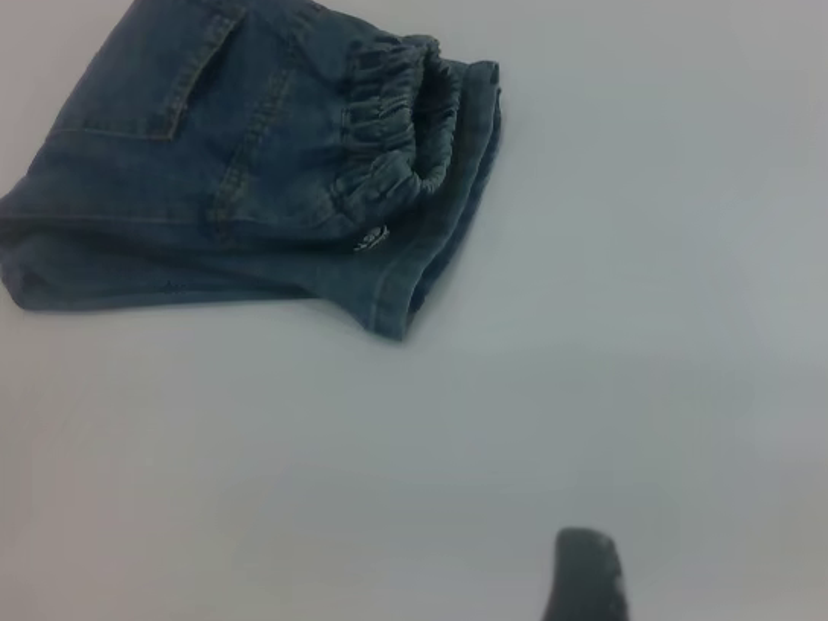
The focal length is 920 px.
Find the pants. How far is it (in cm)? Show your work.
Pixel: (245, 171)
Opposite edges: (50, 134), (490, 170)
Size in the image = √((490 − 50)² + (170 − 134)²) = 441 px
Actual size ≈ 25.6 cm
Depth = focal length × actual size / size in the image = 920 × 25.6 / 441 = 53.4 cm
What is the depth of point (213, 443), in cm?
46.0
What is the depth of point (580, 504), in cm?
42.3
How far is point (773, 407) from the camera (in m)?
0.44
